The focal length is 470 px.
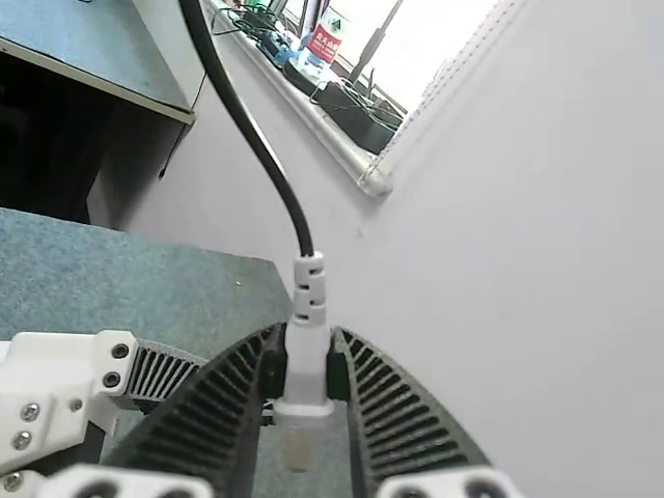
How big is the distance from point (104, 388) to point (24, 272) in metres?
0.476

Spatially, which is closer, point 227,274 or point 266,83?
point 227,274

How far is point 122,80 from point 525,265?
1.084 m

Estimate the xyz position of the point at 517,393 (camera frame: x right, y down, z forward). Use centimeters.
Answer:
(19.8, 16.3, 53.2)

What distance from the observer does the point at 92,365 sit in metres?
0.169

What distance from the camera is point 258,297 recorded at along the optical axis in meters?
0.784

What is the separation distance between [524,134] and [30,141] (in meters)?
1.362

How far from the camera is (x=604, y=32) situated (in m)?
0.527

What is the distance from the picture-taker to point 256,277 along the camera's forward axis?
0.829 metres

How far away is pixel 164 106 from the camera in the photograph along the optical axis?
123.0 centimetres

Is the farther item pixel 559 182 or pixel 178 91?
pixel 178 91

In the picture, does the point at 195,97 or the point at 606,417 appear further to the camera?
the point at 195,97

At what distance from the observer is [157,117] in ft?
4.732

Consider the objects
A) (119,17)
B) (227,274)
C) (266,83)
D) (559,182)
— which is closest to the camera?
(559,182)

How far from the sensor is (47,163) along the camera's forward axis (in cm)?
136.6

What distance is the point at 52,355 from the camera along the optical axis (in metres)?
0.168

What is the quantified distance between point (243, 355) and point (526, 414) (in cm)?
49.4

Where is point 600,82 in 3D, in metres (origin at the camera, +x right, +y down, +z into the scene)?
(0.286, -0.186, 0.522)

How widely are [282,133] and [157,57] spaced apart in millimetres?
791

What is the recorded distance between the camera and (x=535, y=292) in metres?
0.536

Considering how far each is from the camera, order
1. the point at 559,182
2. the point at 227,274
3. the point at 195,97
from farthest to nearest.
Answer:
the point at 195,97
the point at 227,274
the point at 559,182

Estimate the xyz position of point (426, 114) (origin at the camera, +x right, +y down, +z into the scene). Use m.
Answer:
(0.123, -0.197, 0.685)

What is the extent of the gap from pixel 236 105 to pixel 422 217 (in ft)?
1.918
